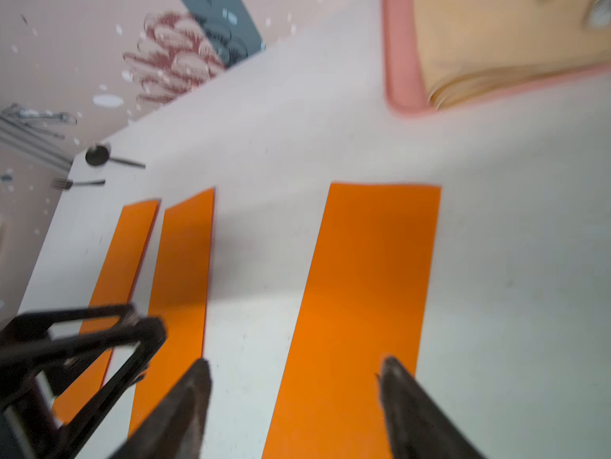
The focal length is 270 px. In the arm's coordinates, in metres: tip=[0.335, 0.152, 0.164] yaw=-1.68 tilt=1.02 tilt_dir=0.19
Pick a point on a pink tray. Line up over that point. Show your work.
Pink tray: at (400, 67)
Going straight down, the gripper lands at: (373, 370)
Gap right in the picture ≈ 0.071 m
Gap up in the picture ≈ 0.273 m
Picture right, in the arm's axes = (cos(yaw), sin(yaw)) = (cos(-1.68), sin(-1.68)) = (-0.109, -0.994)
Picture up, in the arm's axes = (-sin(yaw), cos(yaw)) = (0.994, -0.109)
Move = gap right × picture right + gap up × picture up = 0.071 × (-0.109, -0.994) + 0.273 × (0.994, -0.109) = (0.264, -0.100) m
Goal = tip + move = (0.335, 0.152) + (0.264, -0.100) = (0.599, 0.052) m
Length of the move = √(0.264² + (-0.100)²) = 0.282 m
Lined up before the move (within 0.02 m)? 0.282 ≥ 0.02, so no
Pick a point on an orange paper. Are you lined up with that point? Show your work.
Orange paper: at (363, 272)
Going straight down, the gripper lands at: (373, 370)
Gap right in the picture ≈ 0.002 m
Gap up in the picture ≈ 0.074 m
Picture right, in the arm's axes = (cos(yaw), sin(yaw)) = (cos(-1.68), sin(-1.68)) = (-0.109, -0.994)
Picture up, in the arm's axes = (-sin(yaw), cos(yaw)) = (0.994, -0.109)
Move = gap right × picture right + gap up × picture up = 0.002 × (-0.109, -0.994) + 0.074 × (0.994, -0.109) = (0.073, -0.010) m
Goal = tip + move = (0.335, 0.152) + (0.073, -0.010) = (0.408, 0.142) m
Length of the move = √(0.073² + (-0.010)²) = 0.074 m
Lined up (within 0.02 m)? 0.074 ≥ 0.02, so no
